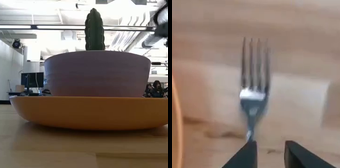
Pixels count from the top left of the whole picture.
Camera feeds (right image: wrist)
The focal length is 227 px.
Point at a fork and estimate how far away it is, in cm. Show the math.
Position in the image: (253, 80)
Opposite edges: (240, 88), (269, 90)
Size in pixels = √((269 − 240)² + (90 − 88)²) = 29 px
Real size ≈ 2.2 cm
Depth = focal length × real size ÷ size in pixels = 227 × 2.2 ÷ 29 = 17.2 cm
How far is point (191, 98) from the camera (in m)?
0.181
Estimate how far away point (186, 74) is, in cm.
18.1
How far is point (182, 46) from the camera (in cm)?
18.0
